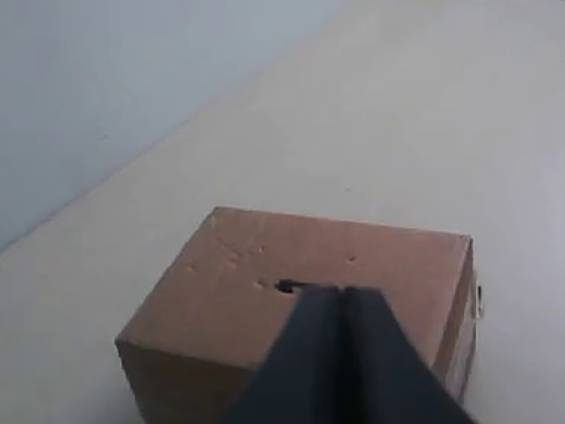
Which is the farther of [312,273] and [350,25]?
[350,25]

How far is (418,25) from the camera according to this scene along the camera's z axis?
3.119 feet

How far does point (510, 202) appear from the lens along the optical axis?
64.7cm

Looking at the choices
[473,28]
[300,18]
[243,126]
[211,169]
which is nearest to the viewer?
[211,169]

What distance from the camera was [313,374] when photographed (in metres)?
0.09

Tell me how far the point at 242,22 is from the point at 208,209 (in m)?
0.29

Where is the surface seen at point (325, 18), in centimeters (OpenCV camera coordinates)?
(6.1, -27.6, 102.0)

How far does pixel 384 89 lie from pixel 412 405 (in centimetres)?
78.5

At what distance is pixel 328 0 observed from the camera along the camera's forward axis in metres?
1.02

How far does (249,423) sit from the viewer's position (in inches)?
3.15

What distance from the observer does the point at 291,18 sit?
3.173 ft

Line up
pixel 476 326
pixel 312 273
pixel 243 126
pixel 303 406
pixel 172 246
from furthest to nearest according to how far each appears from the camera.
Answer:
pixel 243 126 > pixel 172 246 > pixel 476 326 > pixel 312 273 > pixel 303 406

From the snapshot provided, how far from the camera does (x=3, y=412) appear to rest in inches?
23.21

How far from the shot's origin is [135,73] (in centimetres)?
80.3

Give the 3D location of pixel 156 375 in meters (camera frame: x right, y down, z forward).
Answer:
(-0.077, 0.100, 0.470)

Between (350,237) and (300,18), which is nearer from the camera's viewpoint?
(350,237)

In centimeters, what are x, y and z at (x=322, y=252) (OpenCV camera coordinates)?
(2.7, 2.7, 49.2)

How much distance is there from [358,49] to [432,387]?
88.3 centimetres

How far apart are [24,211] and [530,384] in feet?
1.67

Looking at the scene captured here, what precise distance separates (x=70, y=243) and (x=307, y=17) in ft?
1.50

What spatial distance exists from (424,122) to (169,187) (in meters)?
0.28

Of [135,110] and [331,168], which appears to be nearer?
[331,168]

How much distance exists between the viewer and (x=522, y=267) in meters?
0.58
